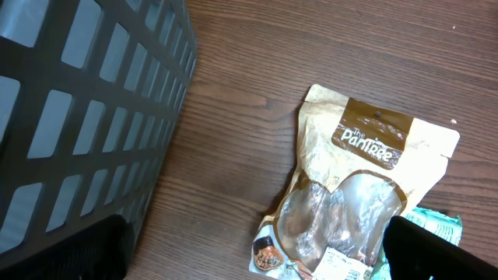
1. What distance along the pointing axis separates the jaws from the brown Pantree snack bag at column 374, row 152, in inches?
about 6.3 inches
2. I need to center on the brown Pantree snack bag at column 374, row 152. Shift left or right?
right
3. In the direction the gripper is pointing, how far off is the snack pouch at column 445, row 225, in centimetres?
about 12.6 centimetres
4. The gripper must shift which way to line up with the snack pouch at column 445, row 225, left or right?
right
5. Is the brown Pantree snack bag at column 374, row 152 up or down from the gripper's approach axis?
down
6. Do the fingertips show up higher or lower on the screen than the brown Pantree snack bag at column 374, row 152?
lower
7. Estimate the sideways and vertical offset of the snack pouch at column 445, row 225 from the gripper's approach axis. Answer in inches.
8.1 inches right / 4.9 inches down
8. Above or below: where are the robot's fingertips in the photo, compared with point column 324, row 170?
below
